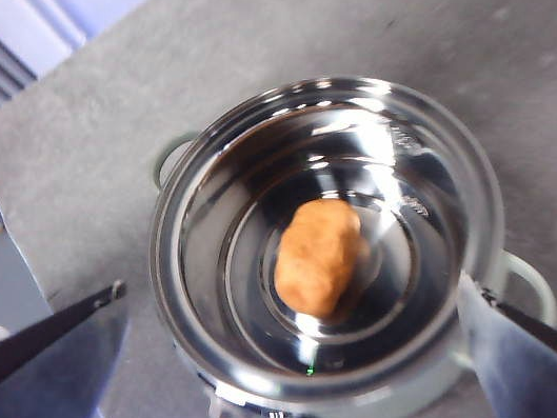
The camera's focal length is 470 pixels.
[request] Between pixel x=550, y=185 and pixel x=159, y=41, what's closest to the camera?
[reply] pixel x=550, y=185
[request] Estimate the distance that separates pixel x=187, y=269 and pixel x=369, y=292. I need it in centimeters.
[reply] 14.7 centimeters
[request] Is pixel x=187, y=269 or pixel x=220, y=387 the nearer one?
[reply] pixel x=220, y=387
[request] Is pixel x=369, y=292 or is pixel x=488, y=174 the farther one from the camera?
[reply] pixel x=369, y=292
[request] How far off is pixel x=550, y=185 from pixel x=174, y=64? I need it in centimeters.
[reply] 46.3 centimeters
[request] Let me know the depth of pixel x=174, y=64. I need it in centimeters.
[reply] 62.5 centimeters
